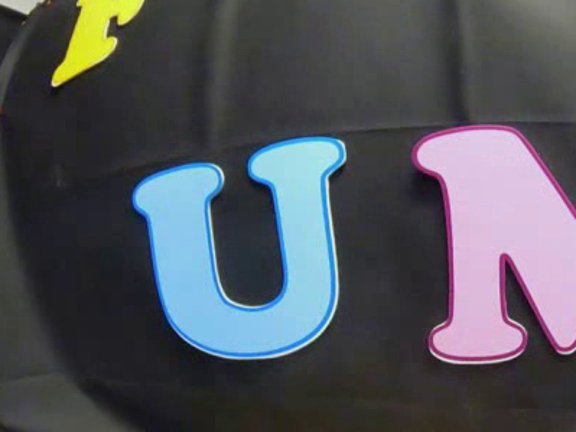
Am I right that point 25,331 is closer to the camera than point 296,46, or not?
no
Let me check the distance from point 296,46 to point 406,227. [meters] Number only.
0.350
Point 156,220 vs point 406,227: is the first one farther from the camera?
yes
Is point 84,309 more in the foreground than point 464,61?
no
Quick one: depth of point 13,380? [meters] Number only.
0.695
